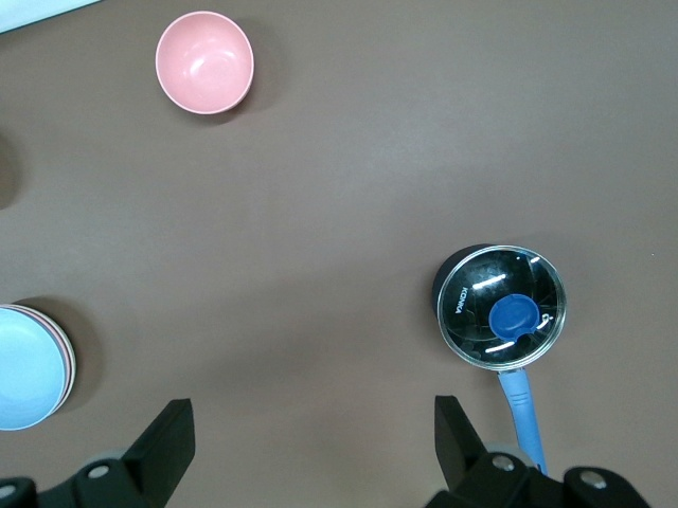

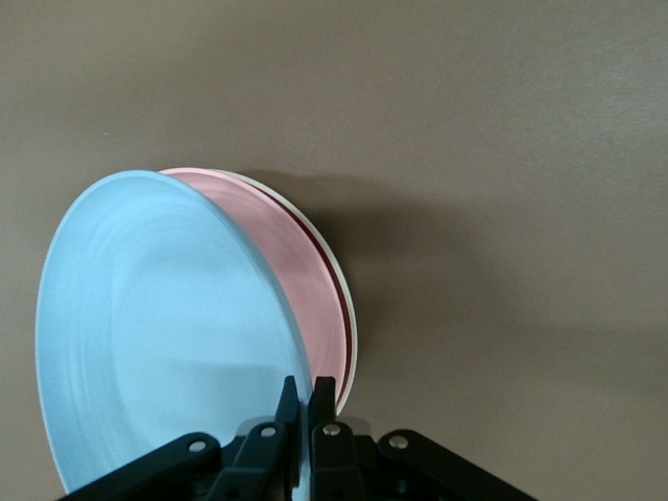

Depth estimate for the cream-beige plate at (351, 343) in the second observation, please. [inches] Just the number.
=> 9.0
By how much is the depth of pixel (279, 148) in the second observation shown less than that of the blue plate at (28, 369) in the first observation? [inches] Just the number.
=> 15.2
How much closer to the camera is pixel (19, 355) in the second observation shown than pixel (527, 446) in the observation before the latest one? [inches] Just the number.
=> 6.7
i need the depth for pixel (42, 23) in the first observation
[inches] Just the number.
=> 23.6
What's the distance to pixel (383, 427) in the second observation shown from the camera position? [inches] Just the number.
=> 9.9
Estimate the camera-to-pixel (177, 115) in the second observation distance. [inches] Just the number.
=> 10.7
